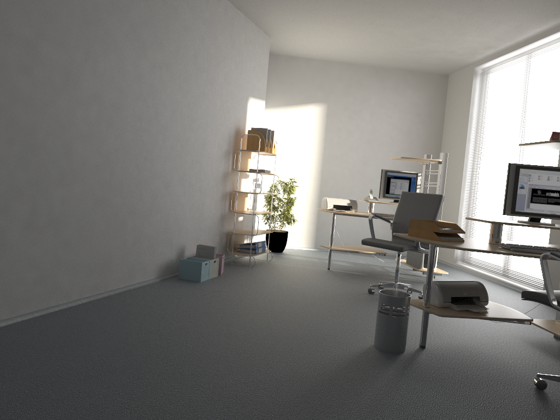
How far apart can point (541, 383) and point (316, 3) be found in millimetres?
4214

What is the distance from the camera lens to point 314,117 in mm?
7617

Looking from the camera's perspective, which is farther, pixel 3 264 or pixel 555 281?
pixel 555 281

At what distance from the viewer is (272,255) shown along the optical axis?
6841 millimetres

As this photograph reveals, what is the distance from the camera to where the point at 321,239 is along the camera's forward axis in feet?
25.5

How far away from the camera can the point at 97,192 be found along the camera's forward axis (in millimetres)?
3723

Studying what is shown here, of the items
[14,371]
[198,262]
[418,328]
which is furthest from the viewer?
[198,262]

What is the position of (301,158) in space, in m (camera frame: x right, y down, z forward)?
(0.34, -0.81, 7.64)

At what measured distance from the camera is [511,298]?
5.22m

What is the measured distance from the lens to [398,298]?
122 inches

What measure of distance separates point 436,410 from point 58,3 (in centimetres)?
332

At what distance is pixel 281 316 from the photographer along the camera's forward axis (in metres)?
3.74

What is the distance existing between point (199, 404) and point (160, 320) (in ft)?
4.24

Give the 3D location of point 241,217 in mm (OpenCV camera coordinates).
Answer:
(-504, 96, 6338)

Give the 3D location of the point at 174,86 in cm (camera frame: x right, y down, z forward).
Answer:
(-99, -117, 457)

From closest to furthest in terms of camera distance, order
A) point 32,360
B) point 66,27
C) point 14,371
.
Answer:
point 14,371 → point 32,360 → point 66,27

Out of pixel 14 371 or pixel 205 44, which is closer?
pixel 14 371

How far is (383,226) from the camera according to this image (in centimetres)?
788

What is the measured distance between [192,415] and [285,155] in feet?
19.0

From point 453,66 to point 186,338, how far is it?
20.0ft

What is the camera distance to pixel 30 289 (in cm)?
321

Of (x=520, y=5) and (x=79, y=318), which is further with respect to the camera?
(x=520, y=5)

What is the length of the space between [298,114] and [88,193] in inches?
178
